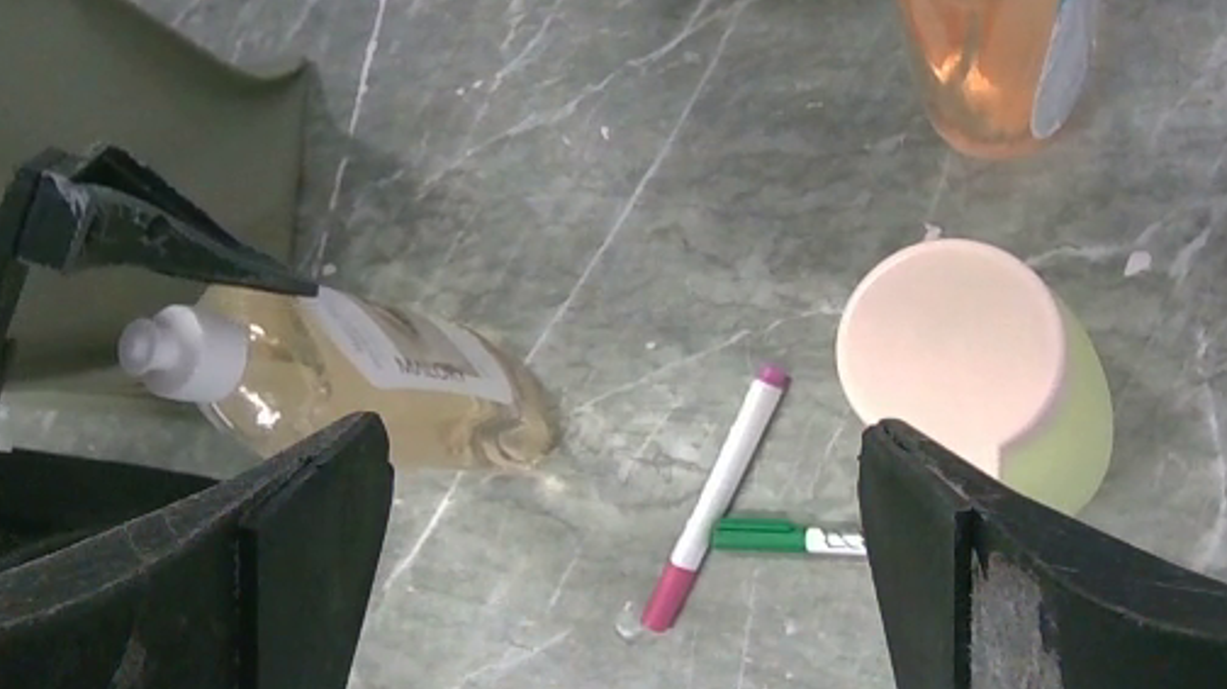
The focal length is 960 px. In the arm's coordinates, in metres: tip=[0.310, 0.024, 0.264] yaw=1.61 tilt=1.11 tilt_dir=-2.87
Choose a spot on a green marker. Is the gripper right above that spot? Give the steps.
Green marker: pixel (743, 531)
Where the gripper would land: (928, 462)
Error right in the picture: about -0.074 m
Error up in the picture: about -0.028 m
Picture right, in the arm's axes = (cos(yaw), sin(yaw)) = (cos(1.61), sin(1.61)) = (-0.039, 0.999)
Picture up, in the arm's axes = (-sin(yaw), cos(yaw)) = (-0.999, -0.039)
Move = error right * picture right + error up * picture up = -0.074 * (-0.039, 0.999) + (-0.028) * (-0.999, -0.039) = (0.031, -0.073) m
New position = tip + move = (0.310, 0.024) + (0.031, -0.073) = (0.341, -0.049) m
Distance to move = sqrt(0.031^2 + (-0.073)^2) = 0.079 m
Lined up (within 0.02 m)? 0.079 >= 0.02, so no
